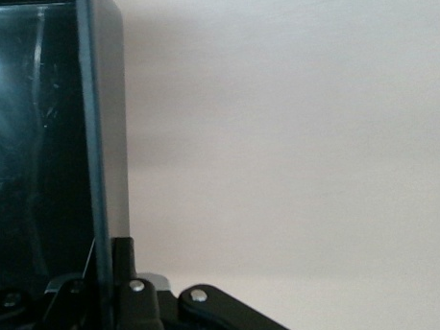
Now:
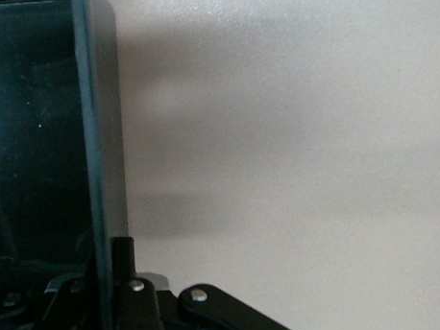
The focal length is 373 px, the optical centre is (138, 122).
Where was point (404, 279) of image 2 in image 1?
out of view
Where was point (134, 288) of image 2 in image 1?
on the gripper
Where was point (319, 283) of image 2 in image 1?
out of view
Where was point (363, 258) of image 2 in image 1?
out of view
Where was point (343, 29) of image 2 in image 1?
out of view
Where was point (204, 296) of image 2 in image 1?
on the gripper
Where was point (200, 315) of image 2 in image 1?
on the gripper
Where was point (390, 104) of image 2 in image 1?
out of view
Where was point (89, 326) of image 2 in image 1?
on the gripper
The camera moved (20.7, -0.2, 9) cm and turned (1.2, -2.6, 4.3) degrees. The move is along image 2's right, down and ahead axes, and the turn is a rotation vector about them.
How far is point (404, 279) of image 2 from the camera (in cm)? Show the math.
Same point in image 1: out of view, so can't triangulate
Depth by eye ≈ 20.9 cm
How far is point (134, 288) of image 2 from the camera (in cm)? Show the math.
Same point in image 1: it moves with the camera, so can't triangulate
Depth by eye ≈ 11.6 cm
